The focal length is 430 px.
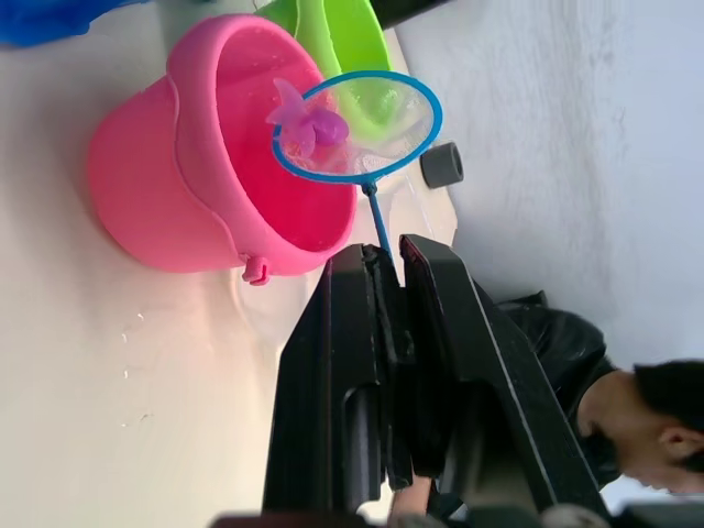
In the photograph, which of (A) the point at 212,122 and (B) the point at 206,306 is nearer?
(A) the point at 212,122

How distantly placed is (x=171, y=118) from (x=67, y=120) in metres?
0.056

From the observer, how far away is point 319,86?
184 mm

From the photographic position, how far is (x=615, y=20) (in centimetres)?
62.6

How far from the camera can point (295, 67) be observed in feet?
0.684

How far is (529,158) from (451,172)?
0.314 m

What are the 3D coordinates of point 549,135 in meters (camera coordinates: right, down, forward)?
(0.358, -0.227, 0.780)

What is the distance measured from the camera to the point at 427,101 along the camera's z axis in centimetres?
19.3

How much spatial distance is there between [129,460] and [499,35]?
75.8 centimetres

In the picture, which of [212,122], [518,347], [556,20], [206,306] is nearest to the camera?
[518,347]

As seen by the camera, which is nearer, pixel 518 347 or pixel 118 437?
pixel 518 347

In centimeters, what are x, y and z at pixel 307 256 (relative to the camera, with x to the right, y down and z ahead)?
(-2.0, -0.2, 19.6)

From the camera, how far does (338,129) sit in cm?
17.7

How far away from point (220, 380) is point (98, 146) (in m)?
0.129

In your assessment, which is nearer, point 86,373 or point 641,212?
point 86,373

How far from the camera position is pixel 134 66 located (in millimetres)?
212

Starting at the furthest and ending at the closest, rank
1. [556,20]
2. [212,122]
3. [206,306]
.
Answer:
[556,20] → [206,306] → [212,122]

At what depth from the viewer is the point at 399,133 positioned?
184mm

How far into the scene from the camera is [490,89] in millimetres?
761

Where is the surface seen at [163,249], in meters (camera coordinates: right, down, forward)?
(-0.084, -0.005, 0.190)

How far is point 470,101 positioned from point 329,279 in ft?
2.635

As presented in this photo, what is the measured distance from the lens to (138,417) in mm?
188

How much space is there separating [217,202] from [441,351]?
122 millimetres
